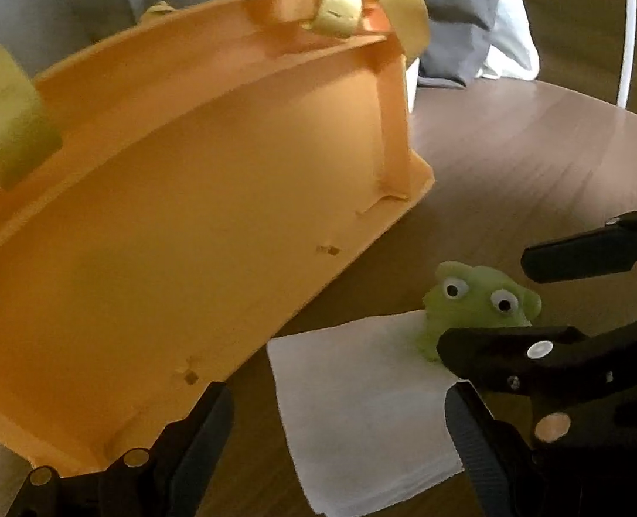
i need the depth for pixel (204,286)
I'd say 139 mm.
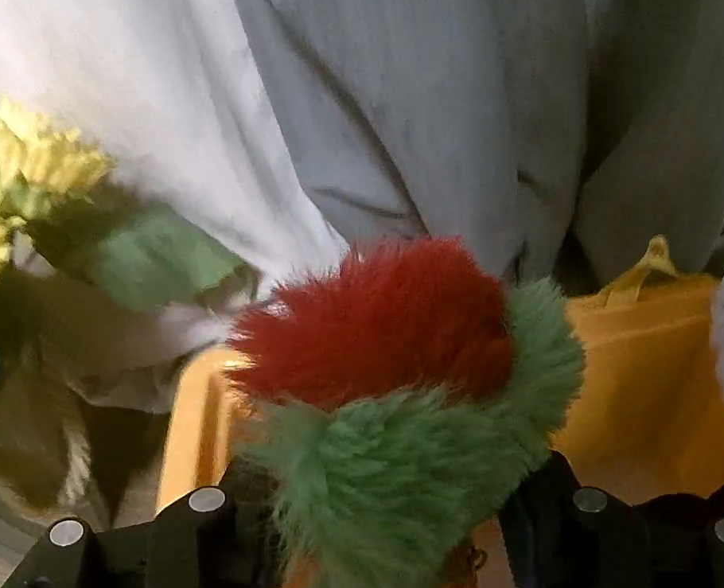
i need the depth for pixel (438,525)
I'd say 72 mm.
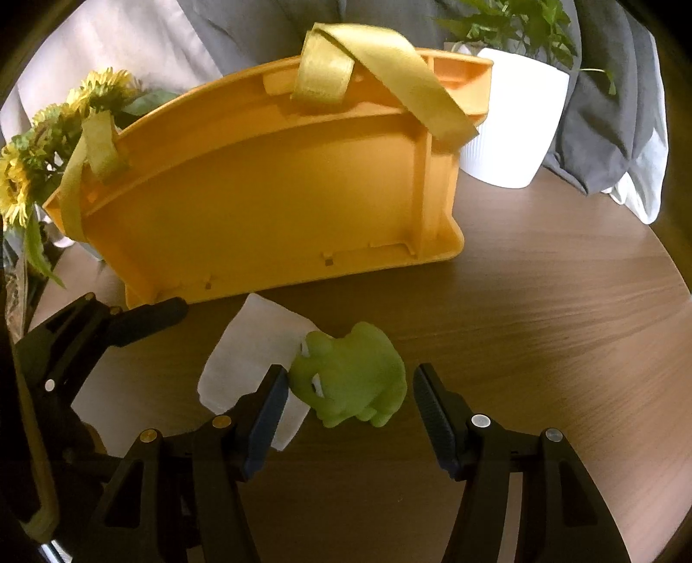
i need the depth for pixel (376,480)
I'd say 111 mm.
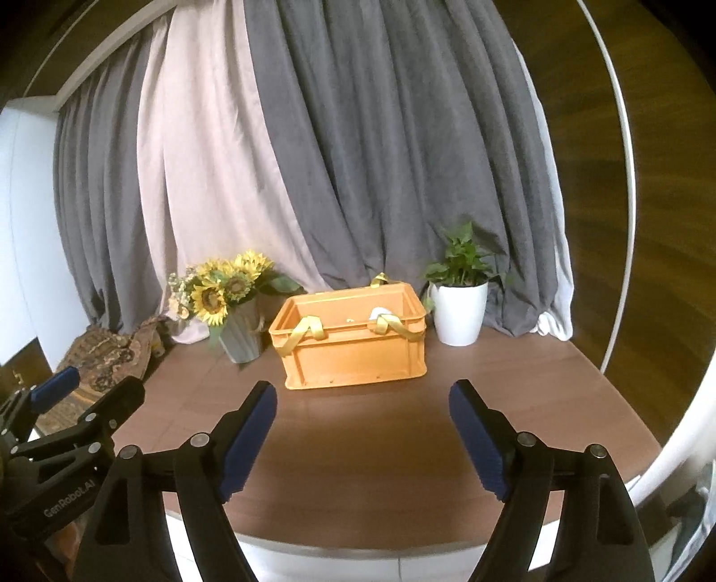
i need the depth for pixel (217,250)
I'd say 666 mm.
